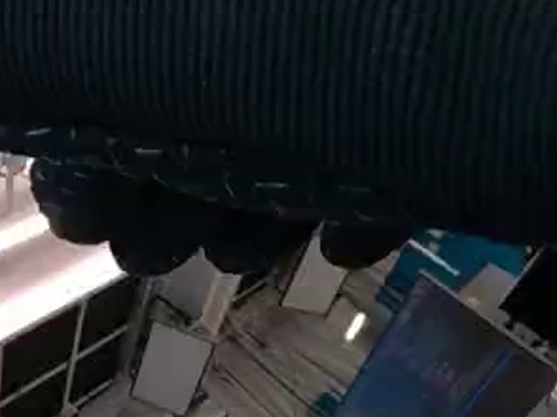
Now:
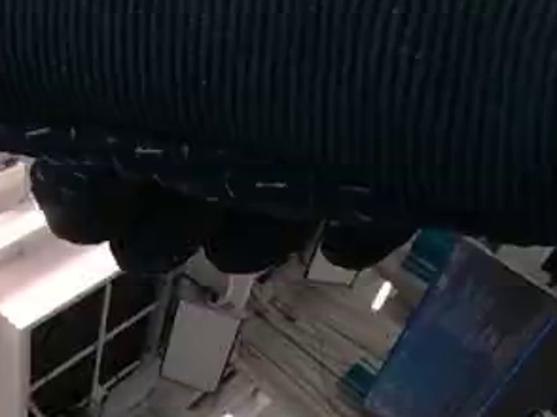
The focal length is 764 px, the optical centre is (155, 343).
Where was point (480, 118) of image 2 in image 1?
on the gripper
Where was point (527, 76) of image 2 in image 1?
on the gripper
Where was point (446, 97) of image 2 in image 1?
on the gripper
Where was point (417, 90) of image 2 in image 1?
on the gripper
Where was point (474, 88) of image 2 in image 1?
on the gripper
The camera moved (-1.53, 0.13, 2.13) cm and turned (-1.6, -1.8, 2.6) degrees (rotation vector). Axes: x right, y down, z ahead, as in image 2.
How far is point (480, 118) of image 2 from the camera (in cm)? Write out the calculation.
Same point in image 1: it moves with the camera, so can't triangulate
Estimated depth ≈ 6.7 cm
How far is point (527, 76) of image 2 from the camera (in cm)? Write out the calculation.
Same point in image 1: it moves with the camera, so can't triangulate
Estimated depth ≈ 6.3 cm
